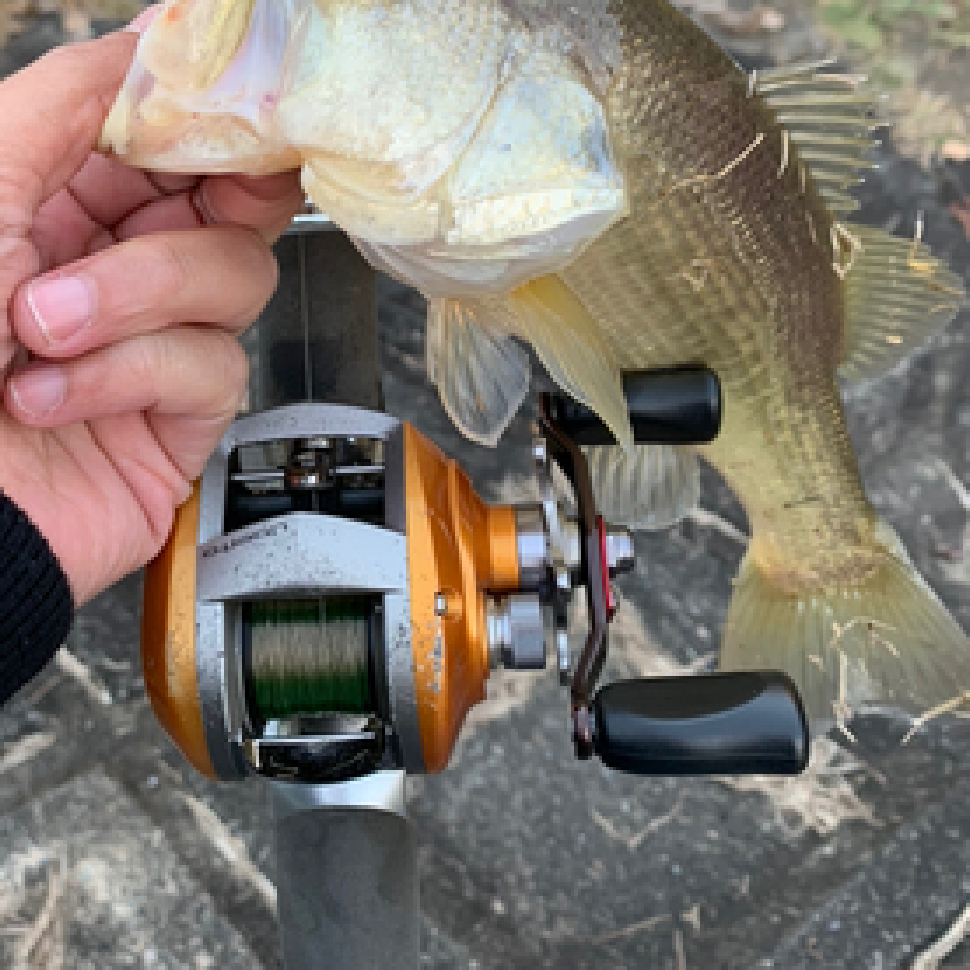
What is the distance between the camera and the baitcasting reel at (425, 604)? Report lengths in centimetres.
About 24.8 centimetres.
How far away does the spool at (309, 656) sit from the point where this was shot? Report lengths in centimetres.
About 25.8 centimetres.
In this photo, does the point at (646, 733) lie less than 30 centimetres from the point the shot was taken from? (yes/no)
Yes.
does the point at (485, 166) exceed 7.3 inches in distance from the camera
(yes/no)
Yes.
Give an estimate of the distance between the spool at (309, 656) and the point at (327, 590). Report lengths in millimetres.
About 17 millimetres.
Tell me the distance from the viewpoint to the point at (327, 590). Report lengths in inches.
About 9.8 inches.
